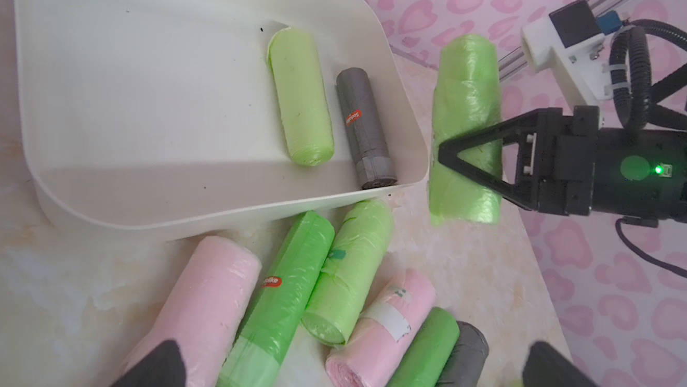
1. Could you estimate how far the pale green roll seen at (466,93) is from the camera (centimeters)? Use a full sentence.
The camera is separated from the pale green roll seen at (466,93) by 25.7 cm.
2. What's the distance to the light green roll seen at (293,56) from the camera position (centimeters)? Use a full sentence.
The range from the camera to the light green roll seen at (293,56) is 37.9 cm.
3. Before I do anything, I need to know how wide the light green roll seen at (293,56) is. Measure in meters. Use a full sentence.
The real width of the light green roll seen at (293,56) is roughly 0.050 m.
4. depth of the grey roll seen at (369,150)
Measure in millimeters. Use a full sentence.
Looking through the camera, the grey roll seen at (369,150) is about 407 mm away.
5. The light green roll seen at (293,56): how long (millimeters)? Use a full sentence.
Lengthwise, the light green roll seen at (293,56) comes in at around 148 mm.
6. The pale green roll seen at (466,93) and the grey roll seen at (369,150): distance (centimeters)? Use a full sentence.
The pale green roll seen at (466,93) and the grey roll seen at (369,150) are 16.7 cm apart.
